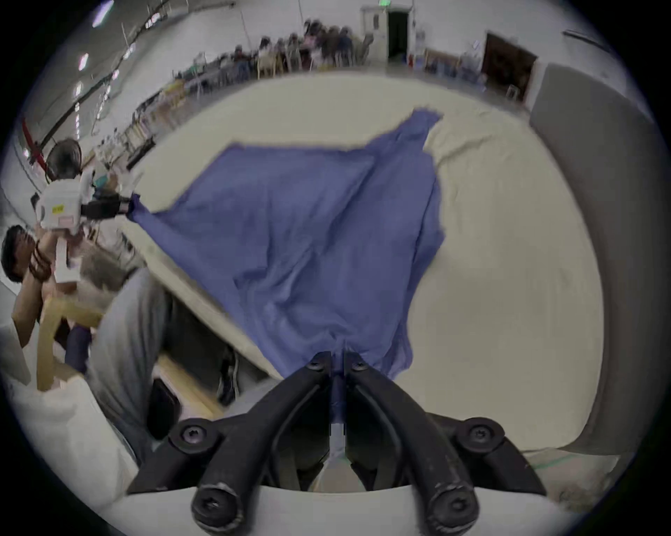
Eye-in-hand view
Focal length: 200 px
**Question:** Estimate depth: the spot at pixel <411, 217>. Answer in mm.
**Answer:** About 292 millimeters

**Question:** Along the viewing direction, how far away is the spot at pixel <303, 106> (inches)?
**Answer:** About 22.6 inches

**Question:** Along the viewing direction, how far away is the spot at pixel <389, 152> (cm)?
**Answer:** About 38.0 centimeters

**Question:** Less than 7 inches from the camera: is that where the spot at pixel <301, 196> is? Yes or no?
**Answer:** No

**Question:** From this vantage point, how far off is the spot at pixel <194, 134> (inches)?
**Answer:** About 25.3 inches

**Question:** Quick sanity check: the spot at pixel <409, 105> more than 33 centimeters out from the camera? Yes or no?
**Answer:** Yes

